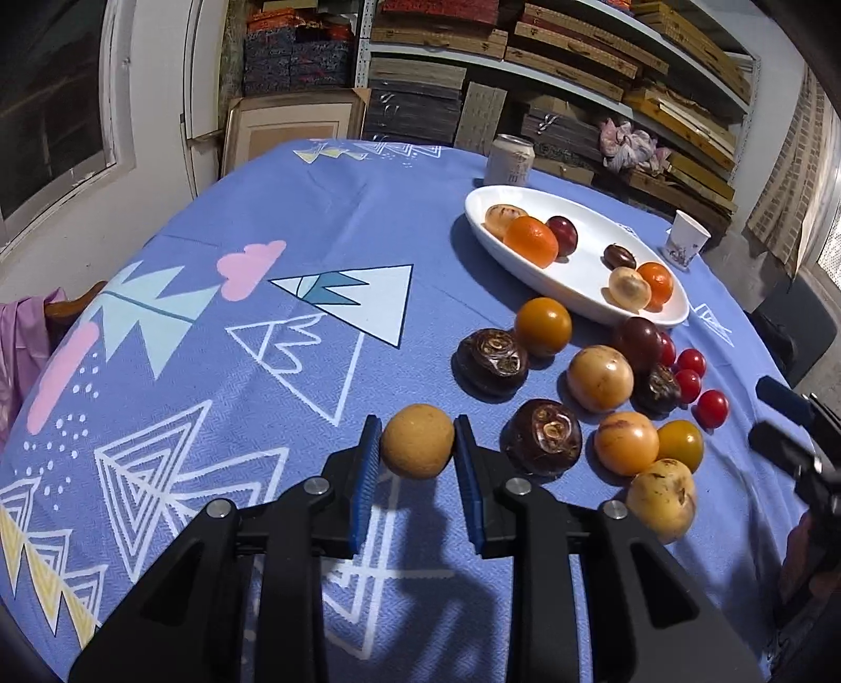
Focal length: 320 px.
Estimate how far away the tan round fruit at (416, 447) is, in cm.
11.5
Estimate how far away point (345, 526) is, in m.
0.069
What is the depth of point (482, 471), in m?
0.087
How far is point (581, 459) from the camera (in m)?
0.155
